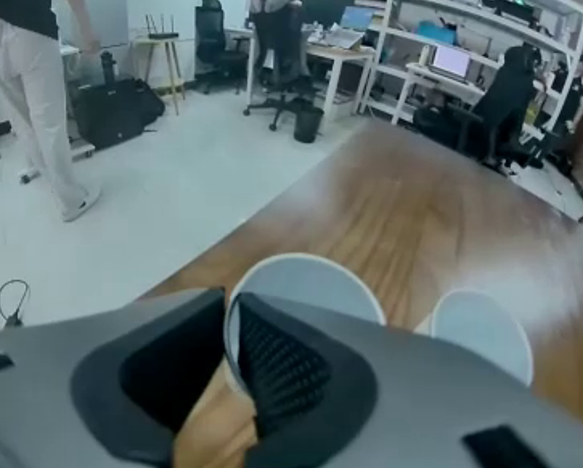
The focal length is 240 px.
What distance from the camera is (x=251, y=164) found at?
1582 millimetres

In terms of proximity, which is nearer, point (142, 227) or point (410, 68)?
point (142, 227)

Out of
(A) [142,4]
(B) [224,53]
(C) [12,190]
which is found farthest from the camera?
(B) [224,53]

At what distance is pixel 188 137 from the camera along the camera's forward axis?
166.5cm

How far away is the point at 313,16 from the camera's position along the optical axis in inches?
73.90

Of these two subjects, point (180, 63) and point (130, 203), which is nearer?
point (130, 203)

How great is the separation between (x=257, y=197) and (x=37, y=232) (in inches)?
49.26

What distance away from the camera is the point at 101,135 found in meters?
1.25

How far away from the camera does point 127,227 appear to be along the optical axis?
1047mm

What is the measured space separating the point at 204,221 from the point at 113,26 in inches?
67.95

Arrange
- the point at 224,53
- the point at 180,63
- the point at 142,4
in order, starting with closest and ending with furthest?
the point at 142,4 → the point at 180,63 → the point at 224,53

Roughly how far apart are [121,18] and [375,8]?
98.85 inches

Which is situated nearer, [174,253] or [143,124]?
[174,253]

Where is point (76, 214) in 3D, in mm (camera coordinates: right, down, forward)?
(-1099, -31, 956)

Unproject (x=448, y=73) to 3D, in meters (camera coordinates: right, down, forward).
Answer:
(1.533, -1.316, 1.797)

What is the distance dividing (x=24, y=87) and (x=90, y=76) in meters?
0.97

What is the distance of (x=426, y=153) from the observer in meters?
0.47

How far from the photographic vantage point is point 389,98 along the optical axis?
2647 mm

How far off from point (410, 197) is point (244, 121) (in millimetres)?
2009

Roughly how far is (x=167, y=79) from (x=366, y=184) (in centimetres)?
264.5

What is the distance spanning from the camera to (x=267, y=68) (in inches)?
65.76

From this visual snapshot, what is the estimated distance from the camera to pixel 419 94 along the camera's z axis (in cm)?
276.6

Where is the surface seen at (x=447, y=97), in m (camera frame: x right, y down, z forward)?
(1.275, -0.951, 1.610)
